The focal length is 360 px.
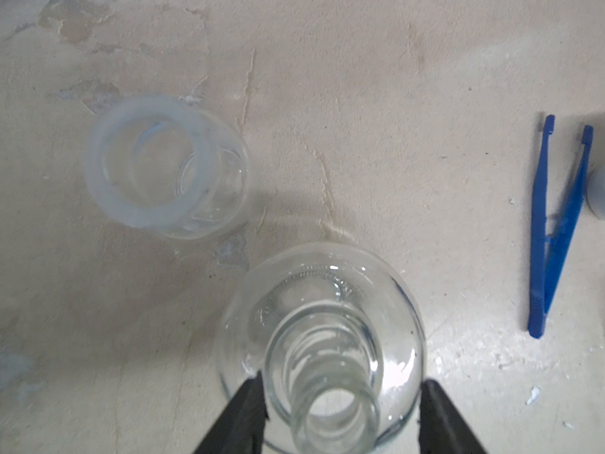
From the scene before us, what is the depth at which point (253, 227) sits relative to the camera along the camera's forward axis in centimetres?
18.2

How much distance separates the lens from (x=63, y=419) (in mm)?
185

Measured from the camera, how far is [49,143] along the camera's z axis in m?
0.183

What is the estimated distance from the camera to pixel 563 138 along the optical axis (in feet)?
0.585

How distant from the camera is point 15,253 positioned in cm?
18.4

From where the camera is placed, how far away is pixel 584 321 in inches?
7.10

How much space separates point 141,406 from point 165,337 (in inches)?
1.22

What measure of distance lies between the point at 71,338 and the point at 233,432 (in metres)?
0.140

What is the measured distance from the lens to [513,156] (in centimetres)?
17.9

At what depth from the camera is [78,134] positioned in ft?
0.598

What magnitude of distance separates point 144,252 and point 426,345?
0.145 m

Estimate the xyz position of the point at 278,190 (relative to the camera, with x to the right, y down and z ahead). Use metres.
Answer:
(-0.011, -0.018, 0.181)

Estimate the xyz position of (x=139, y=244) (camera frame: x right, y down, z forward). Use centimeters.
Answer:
(-7.7, 0.7, 18.3)

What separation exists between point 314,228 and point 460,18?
5.19 inches

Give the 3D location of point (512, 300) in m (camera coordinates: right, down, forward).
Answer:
(0.110, 0.036, 0.180)

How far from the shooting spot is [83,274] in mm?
184

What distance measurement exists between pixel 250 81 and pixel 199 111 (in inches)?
1.12

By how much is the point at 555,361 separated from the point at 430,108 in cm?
14.1
